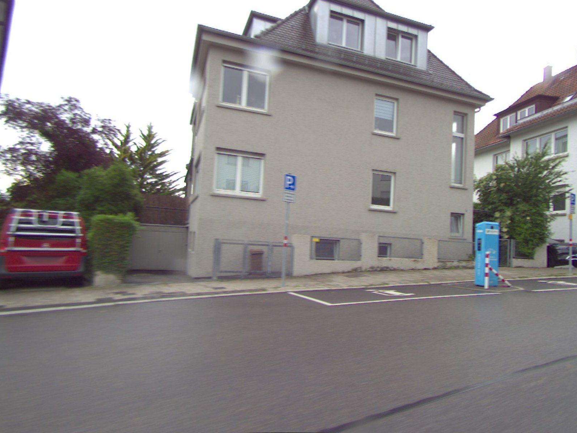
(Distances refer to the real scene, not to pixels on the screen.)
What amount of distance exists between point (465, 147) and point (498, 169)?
2160 millimetres

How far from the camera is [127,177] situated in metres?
15.5

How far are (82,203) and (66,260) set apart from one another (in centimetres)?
776

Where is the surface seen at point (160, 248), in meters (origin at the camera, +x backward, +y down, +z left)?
(-19.19, 1.67, 6.91)

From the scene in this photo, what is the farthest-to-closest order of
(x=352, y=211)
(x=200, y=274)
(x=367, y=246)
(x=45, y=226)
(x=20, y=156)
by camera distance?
1. (x=20, y=156)
2. (x=352, y=211)
3. (x=367, y=246)
4. (x=200, y=274)
5. (x=45, y=226)

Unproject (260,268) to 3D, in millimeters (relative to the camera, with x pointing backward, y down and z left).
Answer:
(-11500, 1611, 894)

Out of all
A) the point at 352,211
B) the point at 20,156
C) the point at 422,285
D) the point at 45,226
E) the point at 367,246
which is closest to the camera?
the point at 45,226

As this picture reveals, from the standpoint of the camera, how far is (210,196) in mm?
12259

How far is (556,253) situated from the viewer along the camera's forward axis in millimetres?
15895

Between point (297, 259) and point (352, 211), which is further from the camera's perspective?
point (352, 211)

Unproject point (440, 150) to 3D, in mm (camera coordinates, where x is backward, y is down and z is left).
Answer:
(-15641, -2791, -6686)

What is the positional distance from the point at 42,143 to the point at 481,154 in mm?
28350

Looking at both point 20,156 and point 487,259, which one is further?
point 20,156

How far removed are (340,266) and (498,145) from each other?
18655mm

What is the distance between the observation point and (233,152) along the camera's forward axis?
42.1ft

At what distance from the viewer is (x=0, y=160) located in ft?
62.9

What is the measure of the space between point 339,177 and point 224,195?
179 inches

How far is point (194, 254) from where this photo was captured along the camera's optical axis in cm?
1202

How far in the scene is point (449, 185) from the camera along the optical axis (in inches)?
621

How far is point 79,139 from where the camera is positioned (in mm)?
17850

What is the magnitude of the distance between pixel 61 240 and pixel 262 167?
667 centimetres

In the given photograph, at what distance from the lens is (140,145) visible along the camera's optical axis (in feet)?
87.9
